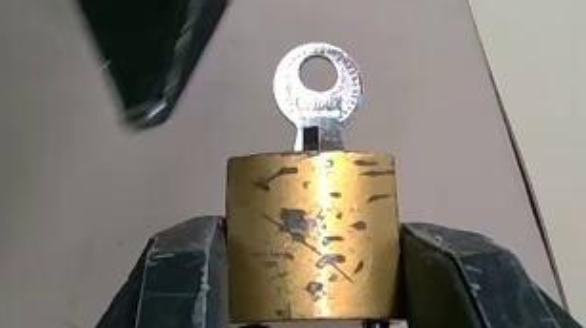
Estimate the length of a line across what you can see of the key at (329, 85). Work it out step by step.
Real size ~ 1.3 cm
Endpoints: (279, 106), (359, 74)
Apparent size = sqrt((359 - 279)**2 + (106 - 74)**2) = 86 px
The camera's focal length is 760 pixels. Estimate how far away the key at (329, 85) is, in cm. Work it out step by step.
Distance = focal length * real size / apparent size = 760 * 1.3 / 86 = 11.5 cm
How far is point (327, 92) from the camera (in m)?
0.119
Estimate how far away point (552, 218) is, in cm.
29.7
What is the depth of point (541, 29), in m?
0.358
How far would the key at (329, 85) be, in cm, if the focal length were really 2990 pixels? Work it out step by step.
Distance = focal length * real size / apparent size = 2990 * 1.3 / 86 = 45.2 cm
